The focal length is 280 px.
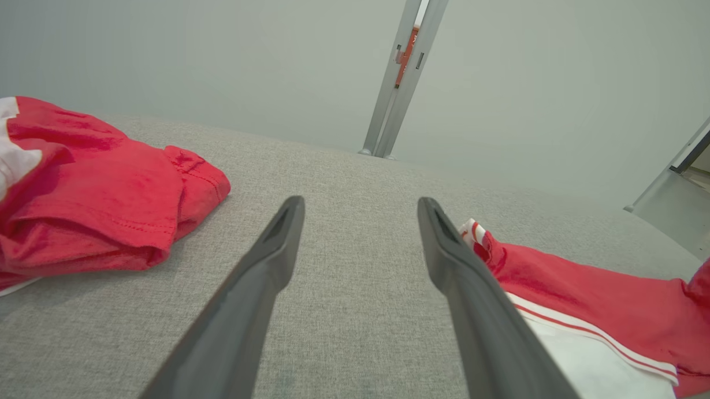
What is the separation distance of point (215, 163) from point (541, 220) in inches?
16.83

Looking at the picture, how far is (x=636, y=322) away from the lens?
0.25m

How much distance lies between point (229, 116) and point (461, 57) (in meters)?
0.57

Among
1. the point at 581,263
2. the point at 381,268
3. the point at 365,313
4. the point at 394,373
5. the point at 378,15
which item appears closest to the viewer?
the point at 394,373

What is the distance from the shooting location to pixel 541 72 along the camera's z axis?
2.240 ft

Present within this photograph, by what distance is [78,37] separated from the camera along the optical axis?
53.5 centimetres

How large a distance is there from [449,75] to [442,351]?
63.8 cm

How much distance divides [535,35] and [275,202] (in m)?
0.72

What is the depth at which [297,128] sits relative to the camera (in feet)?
2.33

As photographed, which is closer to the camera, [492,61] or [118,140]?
[118,140]

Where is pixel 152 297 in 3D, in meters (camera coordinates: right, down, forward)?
(-0.128, 0.062, 0.175)

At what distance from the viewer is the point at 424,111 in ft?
2.34

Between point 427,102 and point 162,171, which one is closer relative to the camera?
point 162,171

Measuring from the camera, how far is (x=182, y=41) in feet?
1.86

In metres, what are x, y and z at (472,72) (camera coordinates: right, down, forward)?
(0.282, -0.305, 0.666)

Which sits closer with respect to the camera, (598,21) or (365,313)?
(365,313)

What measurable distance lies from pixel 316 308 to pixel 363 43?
590 millimetres

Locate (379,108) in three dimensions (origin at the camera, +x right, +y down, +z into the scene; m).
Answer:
(0.062, -0.229, 0.702)

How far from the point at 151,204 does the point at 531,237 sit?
39.0cm

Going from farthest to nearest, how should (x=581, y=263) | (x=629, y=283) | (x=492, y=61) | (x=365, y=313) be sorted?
(x=492, y=61)
(x=581, y=263)
(x=629, y=283)
(x=365, y=313)

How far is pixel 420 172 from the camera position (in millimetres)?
429

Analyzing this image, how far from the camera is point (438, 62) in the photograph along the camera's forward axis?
645 millimetres

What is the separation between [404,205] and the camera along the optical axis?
330 millimetres
